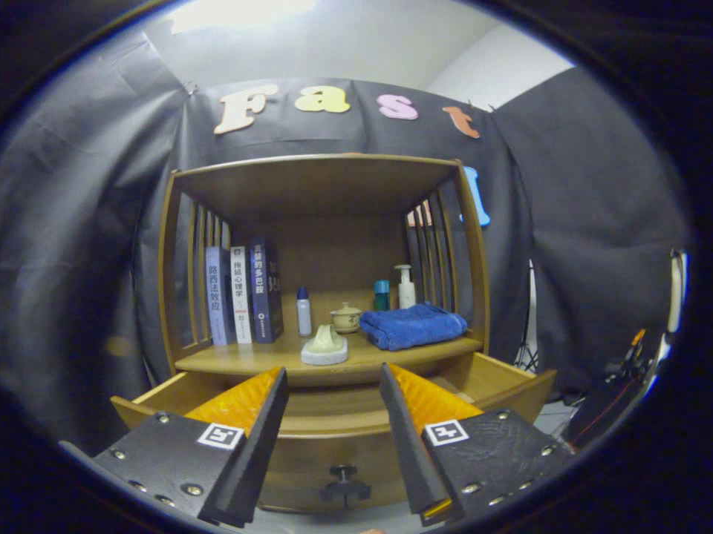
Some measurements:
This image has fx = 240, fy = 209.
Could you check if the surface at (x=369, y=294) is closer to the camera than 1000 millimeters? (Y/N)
Y

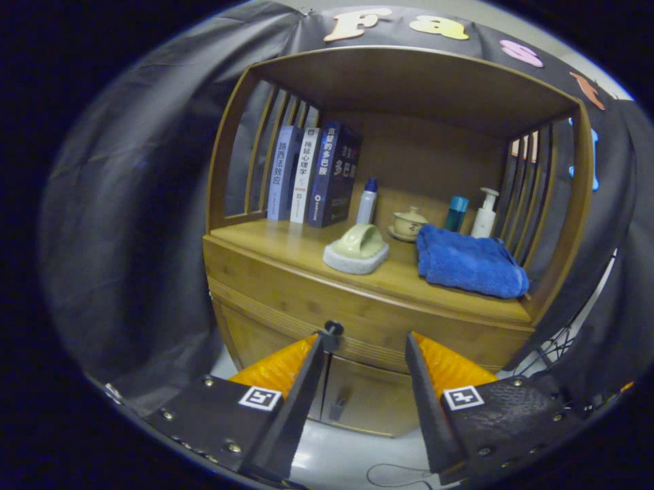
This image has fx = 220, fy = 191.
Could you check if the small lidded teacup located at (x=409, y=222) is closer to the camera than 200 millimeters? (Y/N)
N

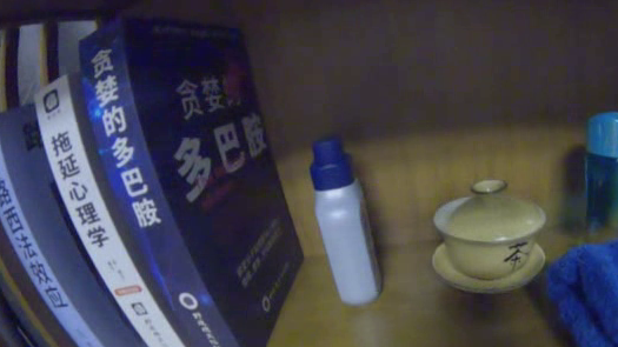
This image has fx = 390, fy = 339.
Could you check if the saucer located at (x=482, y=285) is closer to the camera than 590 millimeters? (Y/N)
Y

